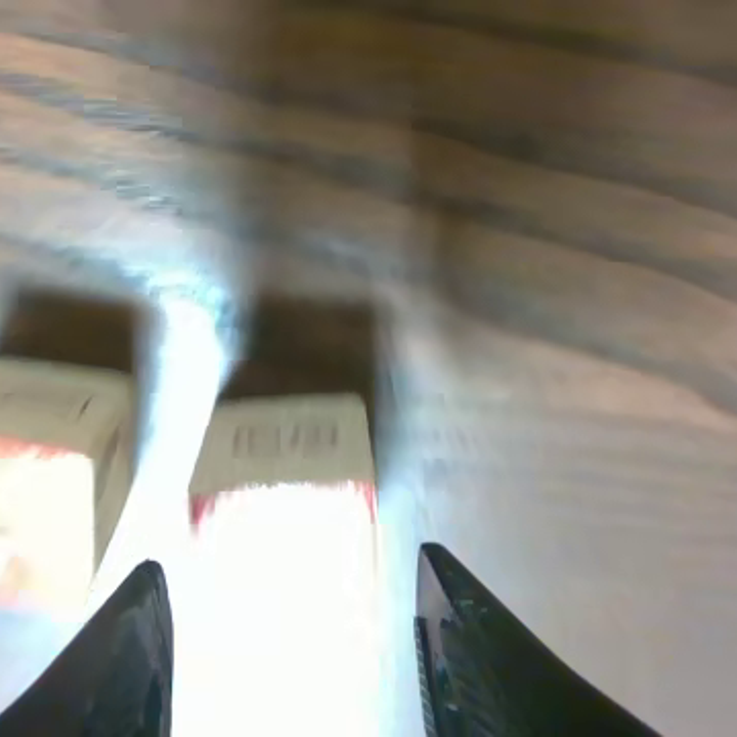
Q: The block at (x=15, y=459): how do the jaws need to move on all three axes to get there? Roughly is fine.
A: left by 4 cm; up by 2 cm; forward by 1 cm
